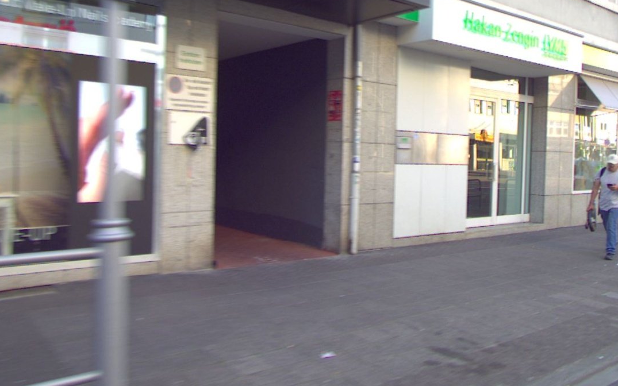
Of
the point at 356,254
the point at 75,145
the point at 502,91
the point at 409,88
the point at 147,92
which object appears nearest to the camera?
the point at 75,145

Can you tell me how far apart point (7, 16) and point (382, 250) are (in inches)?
214

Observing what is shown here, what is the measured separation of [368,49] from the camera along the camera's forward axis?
321 inches

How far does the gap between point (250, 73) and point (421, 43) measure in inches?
119

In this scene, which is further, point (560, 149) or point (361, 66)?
point (560, 149)

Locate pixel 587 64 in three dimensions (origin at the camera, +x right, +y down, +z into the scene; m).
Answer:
(5.88, -2.61, 11.68)

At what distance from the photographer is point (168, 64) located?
6.34 meters

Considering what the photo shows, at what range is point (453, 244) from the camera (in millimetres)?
9088

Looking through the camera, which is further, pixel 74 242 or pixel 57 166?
pixel 57 166

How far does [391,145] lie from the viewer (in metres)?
8.57

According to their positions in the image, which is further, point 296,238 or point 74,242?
point 296,238

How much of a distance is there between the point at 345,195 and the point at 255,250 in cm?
146

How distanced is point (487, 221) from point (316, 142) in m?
4.12

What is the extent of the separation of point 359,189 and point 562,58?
496cm

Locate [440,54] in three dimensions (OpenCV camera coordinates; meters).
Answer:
(2.16, -2.17, 9.14)

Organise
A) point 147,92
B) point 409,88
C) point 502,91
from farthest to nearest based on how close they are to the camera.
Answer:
point 502,91 → point 409,88 → point 147,92

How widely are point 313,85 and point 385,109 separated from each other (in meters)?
1.14

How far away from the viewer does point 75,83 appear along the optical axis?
19.0 ft

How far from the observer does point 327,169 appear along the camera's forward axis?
8.27 metres

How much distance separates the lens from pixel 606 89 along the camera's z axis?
1184 centimetres

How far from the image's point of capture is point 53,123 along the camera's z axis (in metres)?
6.22

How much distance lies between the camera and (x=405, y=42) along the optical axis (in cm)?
853

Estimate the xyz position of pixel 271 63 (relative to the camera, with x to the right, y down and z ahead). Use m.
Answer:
(-0.61, -2.05, 9.33)
